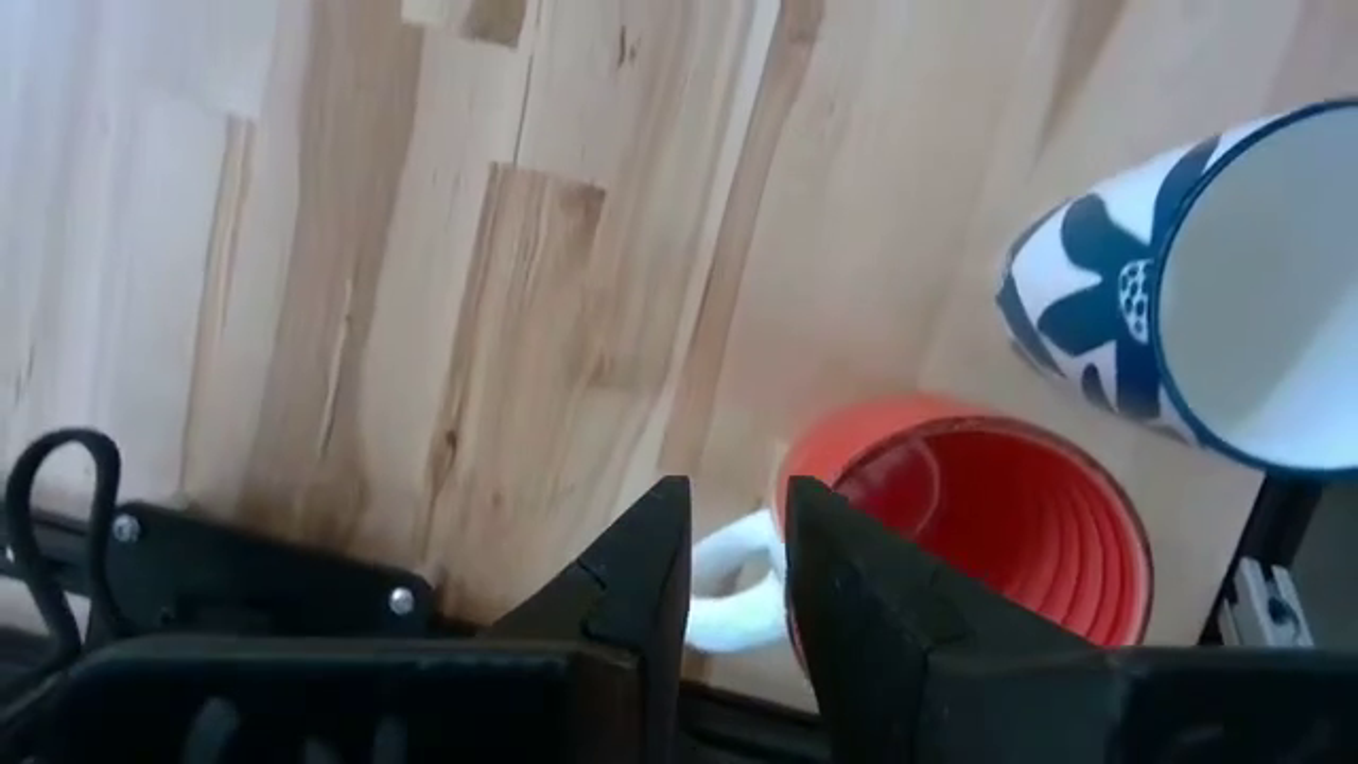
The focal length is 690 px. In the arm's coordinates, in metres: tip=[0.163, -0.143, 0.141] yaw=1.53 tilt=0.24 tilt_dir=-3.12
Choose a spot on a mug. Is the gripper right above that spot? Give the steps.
Mug: at (1176, 298)
Where the gripper would land: (718, 393)
Gap right in the picture ≈ 0.097 m
Gap up in the picture ≈ 0.033 m
Picture right, in the arm's axes = (cos(yaw), sin(yaw)) = (cos(1.53), sin(1.53)) = (0.041, 0.999)
Picture up, in the arm's axes = (-sin(yaw), cos(yaw)) = (-0.999, 0.041)
Move = gap right × picture right + gap up × picture up = 0.097 × (0.041, 0.999) + 0.033 × (-0.999, 0.041) = (-0.029, 0.098) m
Goal = tip + move = (0.163, -0.143) + (-0.029, 0.098) = (0.134, -0.045) m
Distance to move = √((-0.029)² + 0.098²) = 0.102 m
Lined up (within 0.02 m)? 0.102 ≥ 0.02, so no
